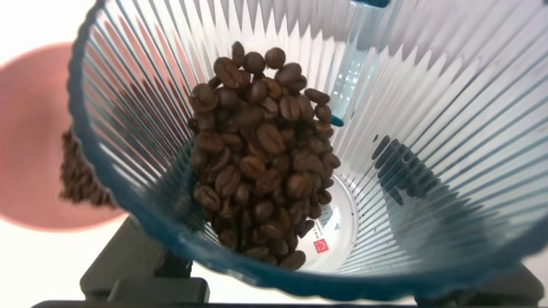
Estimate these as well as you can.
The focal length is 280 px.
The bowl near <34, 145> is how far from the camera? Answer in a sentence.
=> The distance from the camera to the bowl near <34, 145> is 222 mm.
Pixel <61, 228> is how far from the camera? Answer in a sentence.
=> The distance from the camera to pixel <61, 228> is 185 mm.
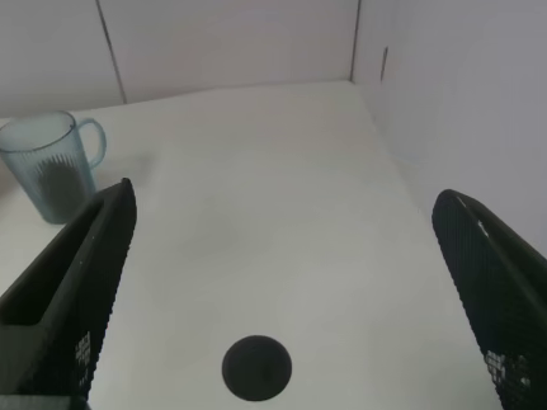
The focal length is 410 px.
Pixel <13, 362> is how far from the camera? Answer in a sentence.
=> The distance from the camera to pixel <13, 362> is 65 mm.
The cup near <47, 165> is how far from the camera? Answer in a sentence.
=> The distance from the camera to the cup near <47, 165> is 416 mm.
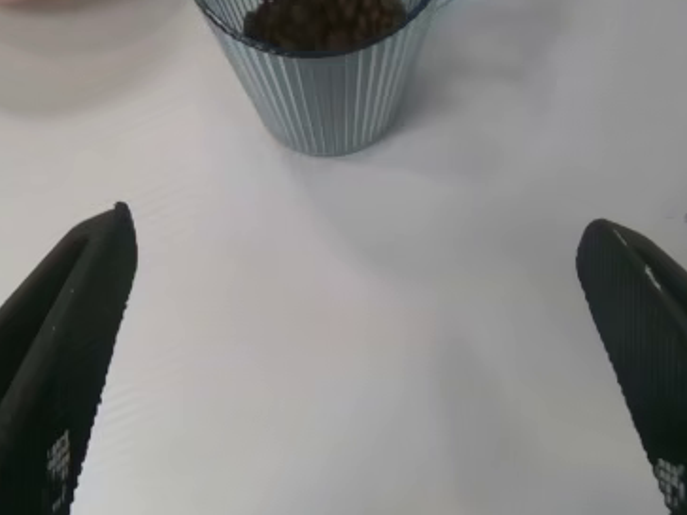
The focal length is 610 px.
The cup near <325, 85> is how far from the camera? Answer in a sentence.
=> The distance from the camera to the cup near <325, 85> is 205 mm.
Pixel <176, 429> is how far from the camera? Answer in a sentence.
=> The distance from the camera to pixel <176, 429> is 267 mm.
